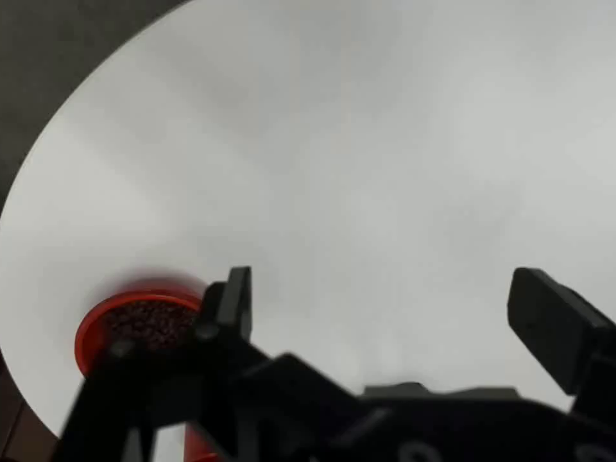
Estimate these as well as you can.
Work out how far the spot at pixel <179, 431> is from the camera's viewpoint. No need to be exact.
27 inches.
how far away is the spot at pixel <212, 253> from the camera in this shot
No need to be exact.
21 inches.
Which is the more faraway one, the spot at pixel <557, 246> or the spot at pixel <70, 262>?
The spot at pixel <557, 246>.
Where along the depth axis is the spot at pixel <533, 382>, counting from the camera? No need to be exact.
30 inches.
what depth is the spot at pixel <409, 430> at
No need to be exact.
3 inches.
